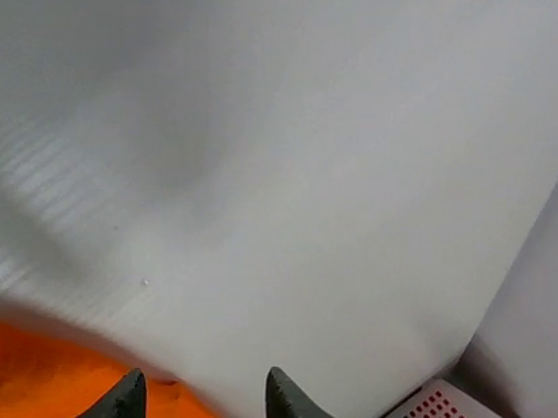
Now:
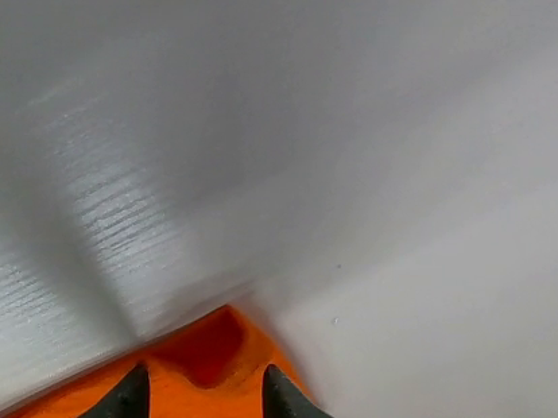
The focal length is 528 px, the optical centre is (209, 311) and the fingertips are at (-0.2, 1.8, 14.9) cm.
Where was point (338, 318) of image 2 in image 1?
[146, 278]
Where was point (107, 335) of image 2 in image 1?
out of view
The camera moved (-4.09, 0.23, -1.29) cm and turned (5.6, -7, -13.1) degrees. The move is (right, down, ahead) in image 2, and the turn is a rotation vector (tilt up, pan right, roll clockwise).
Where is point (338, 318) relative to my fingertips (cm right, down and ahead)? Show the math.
Match in image 1: (146, 278)
Lens distortion: small
With the camera's turn undone = (146, 278) rotated by (-5.6, 7, 13.1) degrees = (214, 323)
Parallax in x = 214 - 338 = -124 px
Pixels from centre = 214 - 209 = 5 px
Depth = (focal length · move right - pixels from centre · move ahead) / parallax = (528 · (-4.09) - 5 · (-1.29)) / (-124) = (-2159.52 - (-6.45)) / (-124) = -2153.07 / (-124) = 17.4 cm
Right of the camera = (x - centre x) · depth / focal length = (338 - 209) · 17.4 / 528 = 4.3 cm
Down from the camera = (y - centre y) · depth / focal length = (318 - 311) · 17.4 / 528 = 0.2 cm
From the fingertips = (right, down, depth) - fingertips = (4.3, 0.2, 17.4) - (-0.2, 1.8, 14.9) = (4.5, -1.6, 2.5) cm
Is that point where the fingertips would close? no
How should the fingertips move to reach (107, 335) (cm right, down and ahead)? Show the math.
Match in image 1: out of view, so can't triangulate
Depth ≈ 13.7 cm
Right of the camera = (x - centre x) · depth / focal length = (107 - 209) · 13.7 / 528 = -2.6 cm
Down from the camera = (y - centre y) · depth / focal length = (335 - 311) · 13.7 / 528 = 0.6 cm
From the fingertips = (right, down, depth) - fingertips = (-2.6, 0.6, 13.7) - (-0.2, 1.8, 14.9) = (-2.4, -1.2, -1.2) cm
Is that point where the fingertips would close? maybe
